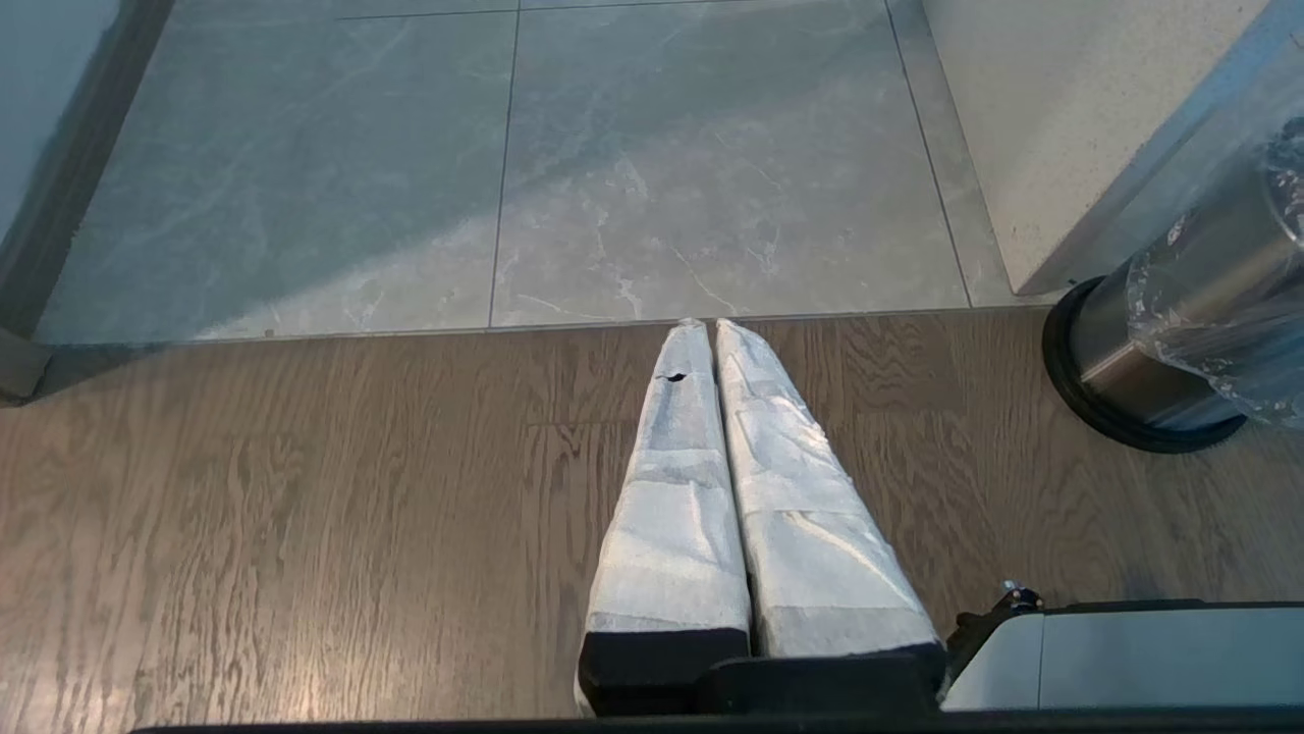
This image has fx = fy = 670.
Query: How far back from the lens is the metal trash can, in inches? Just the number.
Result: 23.2
